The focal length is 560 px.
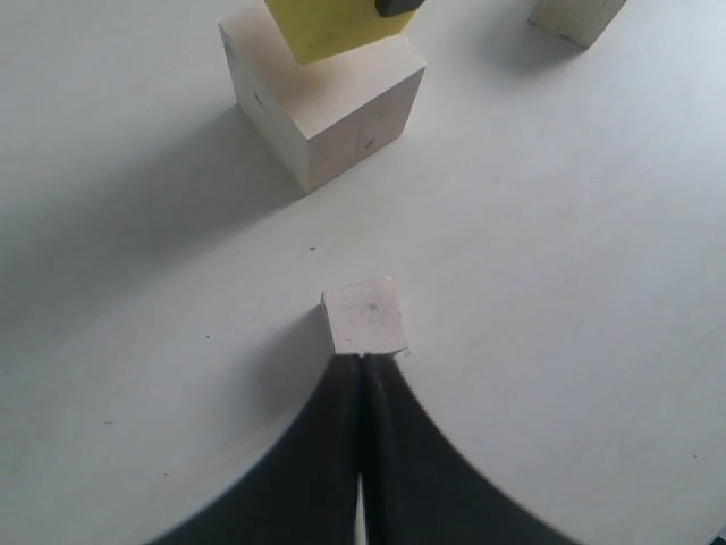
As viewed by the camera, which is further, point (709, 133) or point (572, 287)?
point (709, 133)

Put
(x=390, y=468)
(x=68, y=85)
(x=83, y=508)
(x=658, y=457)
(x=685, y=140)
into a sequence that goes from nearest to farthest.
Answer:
(x=390, y=468)
(x=83, y=508)
(x=658, y=457)
(x=68, y=85)
(x=685, y=140)

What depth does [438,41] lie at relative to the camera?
39.7cm

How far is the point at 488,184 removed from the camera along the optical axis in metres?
0.369

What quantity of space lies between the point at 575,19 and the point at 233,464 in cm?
36.1

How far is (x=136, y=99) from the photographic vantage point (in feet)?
1.192

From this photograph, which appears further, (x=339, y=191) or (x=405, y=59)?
(x=339, y=191)

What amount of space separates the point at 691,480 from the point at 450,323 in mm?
164

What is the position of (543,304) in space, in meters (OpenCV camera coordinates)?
(0.114, 0.036, 0.350)

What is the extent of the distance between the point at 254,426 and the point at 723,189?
0.344 m

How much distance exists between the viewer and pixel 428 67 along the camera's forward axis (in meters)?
0.391

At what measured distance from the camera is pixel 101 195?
0.343 meters

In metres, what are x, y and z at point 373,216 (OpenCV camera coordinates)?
(0.008, -0.020, 0.356)

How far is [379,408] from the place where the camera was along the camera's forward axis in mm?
92

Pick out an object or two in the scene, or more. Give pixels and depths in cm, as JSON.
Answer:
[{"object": "small cube", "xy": [365, 317], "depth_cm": 29.8}]

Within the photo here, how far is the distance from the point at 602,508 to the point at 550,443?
0.143ft

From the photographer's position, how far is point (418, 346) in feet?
1.099

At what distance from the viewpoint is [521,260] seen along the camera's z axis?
0.357 metres
